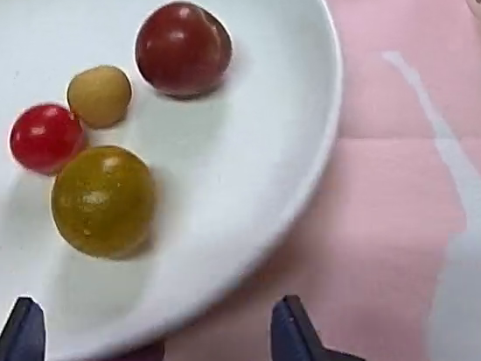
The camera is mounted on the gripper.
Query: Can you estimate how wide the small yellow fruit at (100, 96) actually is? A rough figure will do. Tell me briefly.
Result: Something like 3 cm.
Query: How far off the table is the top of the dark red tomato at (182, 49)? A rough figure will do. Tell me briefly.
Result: It reaches 4 cm.
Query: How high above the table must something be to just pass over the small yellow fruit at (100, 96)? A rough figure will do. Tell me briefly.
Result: It reaches 2 cm.
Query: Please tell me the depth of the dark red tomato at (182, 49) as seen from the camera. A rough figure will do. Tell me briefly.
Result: Maybe 21 cm.
